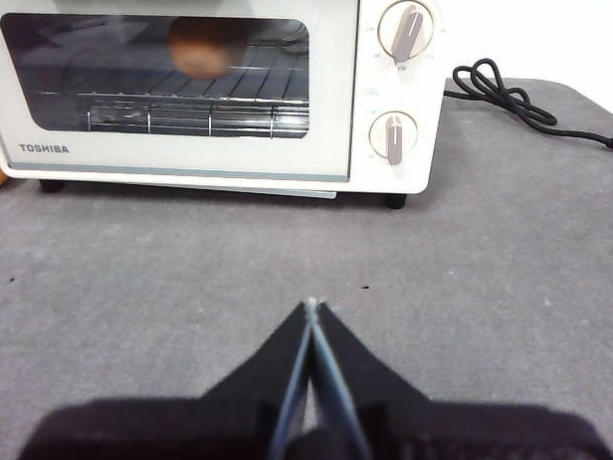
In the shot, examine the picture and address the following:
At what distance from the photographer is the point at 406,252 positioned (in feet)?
1.141

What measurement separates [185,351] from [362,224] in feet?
0.592

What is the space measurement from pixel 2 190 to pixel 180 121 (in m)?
0.191

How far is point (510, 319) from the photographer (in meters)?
0.292

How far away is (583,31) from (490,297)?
0.596 meters

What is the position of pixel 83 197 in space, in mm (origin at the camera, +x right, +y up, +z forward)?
(-198, 29, 403)

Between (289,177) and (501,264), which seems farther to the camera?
(289,177)

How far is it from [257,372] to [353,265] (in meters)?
0.250

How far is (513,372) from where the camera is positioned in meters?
0.257

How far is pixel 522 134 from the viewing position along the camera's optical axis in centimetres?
54.3

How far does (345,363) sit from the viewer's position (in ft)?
0.303

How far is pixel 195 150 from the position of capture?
36.3cm

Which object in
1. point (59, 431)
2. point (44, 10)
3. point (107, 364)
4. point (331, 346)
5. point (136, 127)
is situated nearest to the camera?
point (59, 431)

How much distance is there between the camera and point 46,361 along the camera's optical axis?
257 mm

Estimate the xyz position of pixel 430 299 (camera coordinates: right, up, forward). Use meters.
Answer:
(0.085, -0.047, 0.306)

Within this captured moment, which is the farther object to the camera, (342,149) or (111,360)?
(342,149)

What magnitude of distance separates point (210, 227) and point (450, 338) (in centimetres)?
20.4

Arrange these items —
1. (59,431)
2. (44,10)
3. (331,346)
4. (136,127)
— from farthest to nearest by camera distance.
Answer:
1. (136,127)
2. (44,10)
3. (331,346)
4. (59,431)

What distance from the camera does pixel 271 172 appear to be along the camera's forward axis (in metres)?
0.369

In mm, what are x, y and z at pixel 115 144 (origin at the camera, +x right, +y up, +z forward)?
(-153, 69, 365)

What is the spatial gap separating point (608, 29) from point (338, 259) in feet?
2.118

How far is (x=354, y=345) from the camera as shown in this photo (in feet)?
0.336

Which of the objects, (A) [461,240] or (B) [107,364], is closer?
(B) [107,364]
